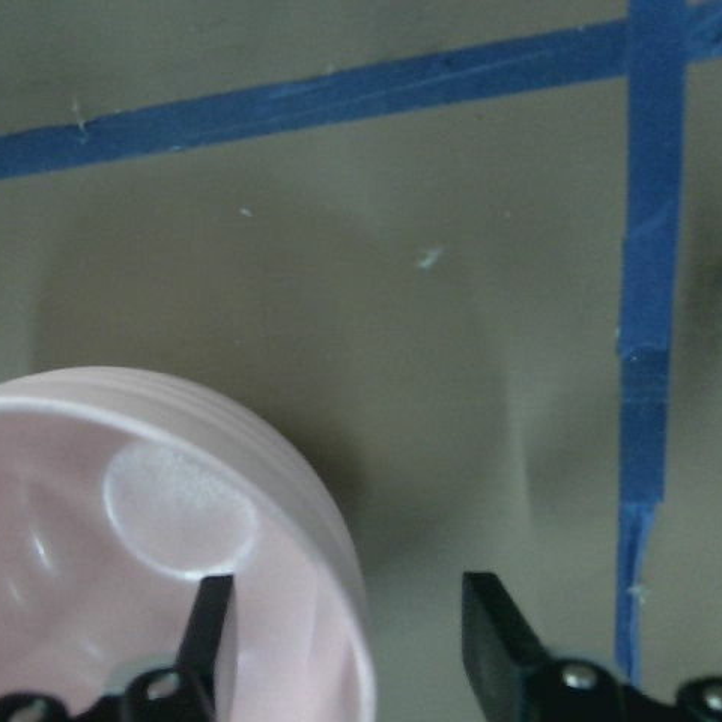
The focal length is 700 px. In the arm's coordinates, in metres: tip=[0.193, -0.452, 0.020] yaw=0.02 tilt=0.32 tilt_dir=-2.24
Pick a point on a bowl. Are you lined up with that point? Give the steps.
Bowl: pixel (27, 537)
Where the gripper would land: (348, 614)
Gap right in the picture ≈ -0.096 m
Gap up in the picture ≈ -0.004 m
Picture right, in the arm's axes = (cos(yaw), sin(yaw)) = (cos(0.02), sin(0.02)) = (1.000, 0.020)
Picture up, in the arm's axes = (-sin(yaw), cos(yaw)) = (-0.020, 1.000)
Move = gap right × picture right + gap up × picture up = -0.096 × (1.000, 0.020) + (-0.004) × (-0.020, 1.000) = (-0.096, -0.006) m
Goal = tip + move = (0.193, -0.452) + (-0.096, -0.006) = (0.097, -0.458) m
Distance to move = √((-0.096)² + (-0.006)²) = 0.096 m
Lined up (within 0.02 m)? 0.096 ≥ 0.02, so no
